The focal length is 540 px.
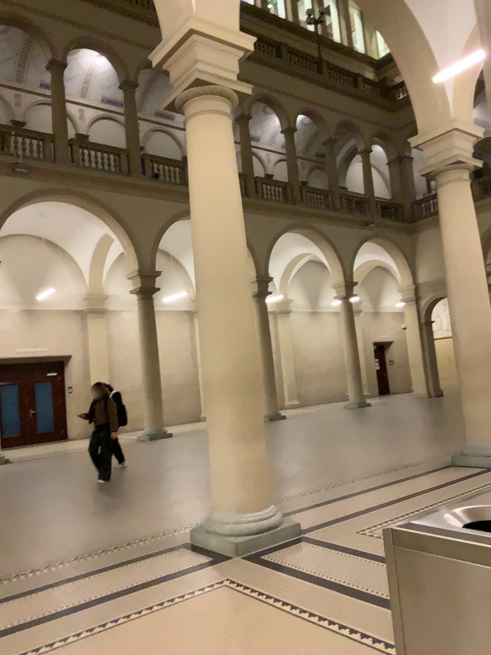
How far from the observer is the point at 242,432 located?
477 centimetres

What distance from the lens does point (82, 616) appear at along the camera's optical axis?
3.47 metres

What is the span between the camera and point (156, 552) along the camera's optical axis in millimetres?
4543

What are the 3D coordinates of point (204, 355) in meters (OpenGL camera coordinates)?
(-0.36, -0.32, -4.89)

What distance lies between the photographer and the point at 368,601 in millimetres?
3338

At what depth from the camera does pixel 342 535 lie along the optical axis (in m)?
4.62

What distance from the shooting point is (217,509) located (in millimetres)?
4934

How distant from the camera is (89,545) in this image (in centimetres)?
478

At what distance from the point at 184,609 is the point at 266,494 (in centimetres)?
157

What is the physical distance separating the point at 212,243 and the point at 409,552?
151 inches

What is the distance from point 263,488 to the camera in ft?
15.9

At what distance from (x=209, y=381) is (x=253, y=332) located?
1.92 ft

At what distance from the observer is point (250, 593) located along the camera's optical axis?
11.8 feet

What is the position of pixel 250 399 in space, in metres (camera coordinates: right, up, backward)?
(0.06, -0.69, -4.81)

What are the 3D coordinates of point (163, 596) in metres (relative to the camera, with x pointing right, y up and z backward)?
(-0.54, -1.86, -3.68)
